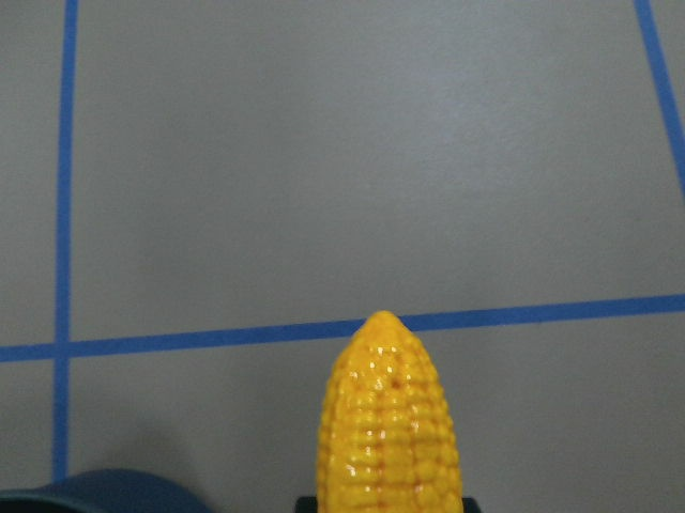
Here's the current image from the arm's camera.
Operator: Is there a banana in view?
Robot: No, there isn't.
Operator: Using depth, how far is the corn at pixel column 390, row 428 from the spot at pixel column 162, row 102?
Robot: 11.3 inches
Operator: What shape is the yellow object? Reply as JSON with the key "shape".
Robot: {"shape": "elongated, tapering to a rounded tip"}
Operator: camera to the spot at pixel column 178, row 251 distance pls
Robot: 12.3 inches
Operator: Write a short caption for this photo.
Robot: A bumpy yellow object points up over a grey surface marked with blue lines.
Operator: depth of the corn at pixel column 390, row 428
Robot: 5.2 inches
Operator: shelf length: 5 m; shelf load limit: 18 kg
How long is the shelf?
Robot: 5 m
Operator: Checking: how far is the spot at pixel column 260, row 300 from my camera right now?
Robot: 11.9 inches
